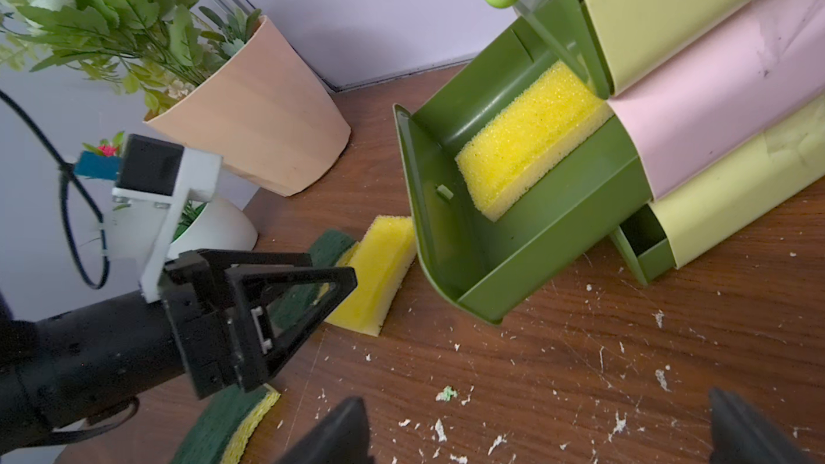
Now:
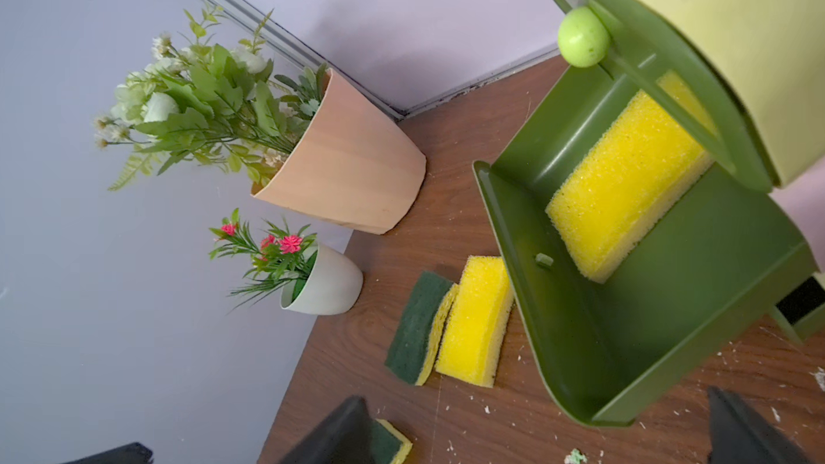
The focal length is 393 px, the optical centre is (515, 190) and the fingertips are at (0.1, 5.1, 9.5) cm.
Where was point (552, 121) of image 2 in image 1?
[473, 86]
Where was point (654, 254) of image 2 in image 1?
[539, 195]
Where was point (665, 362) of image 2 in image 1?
[525, 249]
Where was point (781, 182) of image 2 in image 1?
[614, 86]
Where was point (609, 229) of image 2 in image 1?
[505, 170]
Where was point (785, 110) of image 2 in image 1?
[610, 3]
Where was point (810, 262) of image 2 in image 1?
[643, 179]
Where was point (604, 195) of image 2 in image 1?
[506, 145]
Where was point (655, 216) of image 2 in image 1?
[546, 167]
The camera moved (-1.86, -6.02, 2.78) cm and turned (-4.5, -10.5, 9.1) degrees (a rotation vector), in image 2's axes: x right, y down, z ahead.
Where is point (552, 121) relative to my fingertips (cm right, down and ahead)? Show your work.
In image 1: (473, 86)
Lens distortion: small
Without the rotation = (473, 86) rotated by (4.5, 10.5, -9.1) degrees = (526, 55)
Parallax in y = 55 - 121 = -66 px
Pixels from centre = 55 - 190 = -135 px
Depth = (focal length * move down - pixels from centre * move ahead) / parallax = (393 * (-6.02) - (-135) * 2.78) / (-66) = (-2365.86 - (-375.3)) / (-66) = -1990.56 / (-66) = 30.2 cm
Right of the camera ≈ 2.8 cm
Down from the camera ≈ -4.9 cm
Offset = (right, down, depth) - fingertips = (2.8, -4.9, 30.2) - (0.1, 5.1, 9.5) = (2.7, -10.0, 20.7) cm
Between the fingers? no
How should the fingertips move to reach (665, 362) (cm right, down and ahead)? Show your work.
In image 1: (525, 249)
Lens distortion: small
Without the rotation = (525, 249) rotated by (4.5, 10.5, -9.1) degrees = (605, 211)
Parallax in y = 211 - 362 = -151 px
Pixels from centre = 211 - 190 = 21 px
Depth = (focal length * move down - pixels from centre * move ahead) / parallax = (393 * (-6.02) - 21 * 2.78) / (-151) = (-2365.86 - 58.38) / (-151) = -2424.24 / (-151) = 16.1 cm
Right of the camera ≈ 6.1 cm
Down from the camera ≈ 6.6 cm
Offset = (right, down, depth) - fingertips = (6.1, 6.6, 16.1) - (0.1, 5.1, 9.5) = (6.0, 1.5, 6.6) cm
Between the fingers? no
